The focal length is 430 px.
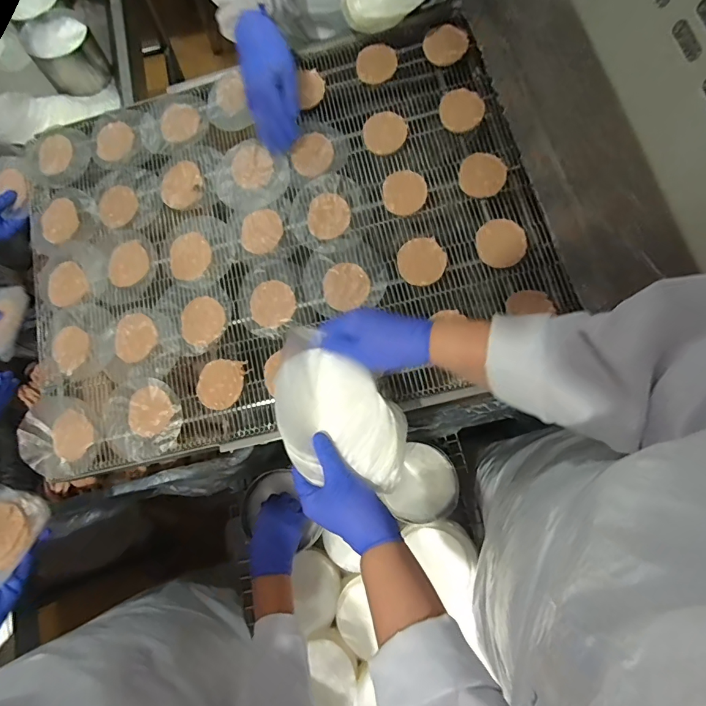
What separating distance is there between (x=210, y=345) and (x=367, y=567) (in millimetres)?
378

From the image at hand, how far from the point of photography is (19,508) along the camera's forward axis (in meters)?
0.570

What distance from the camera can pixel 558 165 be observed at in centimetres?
52.5

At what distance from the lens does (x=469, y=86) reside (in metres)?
0.694

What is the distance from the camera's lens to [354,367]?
48.4 centimetres

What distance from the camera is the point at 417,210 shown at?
64.8 centimetres

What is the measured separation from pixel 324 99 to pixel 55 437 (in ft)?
2.203

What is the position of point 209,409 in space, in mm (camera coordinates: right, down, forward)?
(-209, 83, 608)

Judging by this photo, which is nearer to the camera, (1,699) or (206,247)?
(1,699)

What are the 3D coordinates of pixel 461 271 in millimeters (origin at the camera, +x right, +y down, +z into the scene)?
(153, -115, 621)

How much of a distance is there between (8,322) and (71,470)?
262 mm

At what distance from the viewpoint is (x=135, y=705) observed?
0.422 meters

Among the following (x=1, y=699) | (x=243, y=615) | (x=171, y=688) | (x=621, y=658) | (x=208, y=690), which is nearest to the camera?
(x=621, y=658)

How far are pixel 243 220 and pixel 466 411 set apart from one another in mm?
479

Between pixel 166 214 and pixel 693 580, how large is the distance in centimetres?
73.8

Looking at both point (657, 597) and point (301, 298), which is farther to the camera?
point (301, 298)

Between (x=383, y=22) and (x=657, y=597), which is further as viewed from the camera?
(x=383, y=22)

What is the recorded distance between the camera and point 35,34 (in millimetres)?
951

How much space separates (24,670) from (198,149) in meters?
0.740

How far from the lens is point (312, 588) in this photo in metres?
0.740

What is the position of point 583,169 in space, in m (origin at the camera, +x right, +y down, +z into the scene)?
(0.247, -0.197, 0.481)

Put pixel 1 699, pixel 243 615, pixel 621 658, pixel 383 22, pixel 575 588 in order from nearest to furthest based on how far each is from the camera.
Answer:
pixel 621 658 < pixel 575 588 < pixel 1 699 < pixel 383 22 < pixel 243 615

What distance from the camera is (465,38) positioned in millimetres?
696
